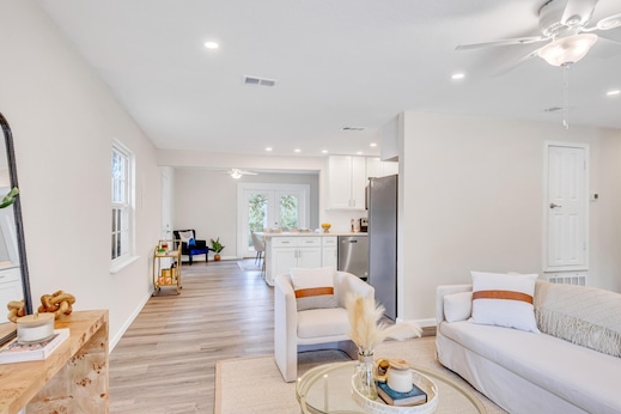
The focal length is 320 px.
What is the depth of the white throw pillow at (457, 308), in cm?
264.1
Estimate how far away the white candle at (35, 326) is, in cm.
133.0
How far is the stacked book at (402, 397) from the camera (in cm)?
147.1
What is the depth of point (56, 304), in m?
1.66
